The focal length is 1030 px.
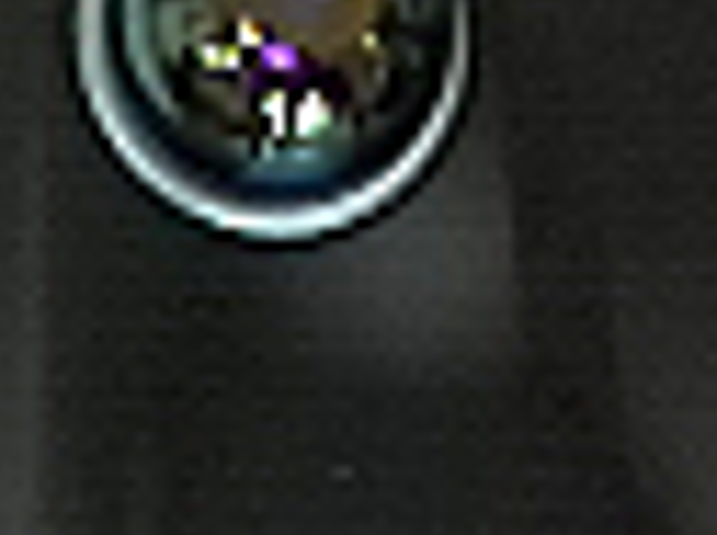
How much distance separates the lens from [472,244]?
0.475 feet

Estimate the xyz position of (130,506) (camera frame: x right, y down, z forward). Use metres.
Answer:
(-0.029, 0.030, 0.130)

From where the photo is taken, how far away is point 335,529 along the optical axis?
0.135 m

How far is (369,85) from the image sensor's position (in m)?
0.146

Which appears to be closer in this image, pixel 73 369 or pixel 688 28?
pixel 73 369

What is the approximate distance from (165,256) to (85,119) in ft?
0.068

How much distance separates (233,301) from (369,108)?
1.30 inches

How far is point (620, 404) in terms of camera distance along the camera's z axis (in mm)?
147

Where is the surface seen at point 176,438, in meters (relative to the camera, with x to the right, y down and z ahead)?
(-0.024, 0.022, 0.132)

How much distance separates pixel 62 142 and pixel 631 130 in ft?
0.267

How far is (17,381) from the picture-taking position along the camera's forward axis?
129 mm

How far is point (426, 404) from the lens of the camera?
0.140 metres

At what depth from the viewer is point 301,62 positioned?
0.149m

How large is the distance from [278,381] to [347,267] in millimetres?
18

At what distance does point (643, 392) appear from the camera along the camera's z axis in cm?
14.8

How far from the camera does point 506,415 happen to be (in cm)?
14.3

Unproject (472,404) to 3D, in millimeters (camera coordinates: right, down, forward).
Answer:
(15, 19, 142)

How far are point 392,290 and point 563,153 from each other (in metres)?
0.033
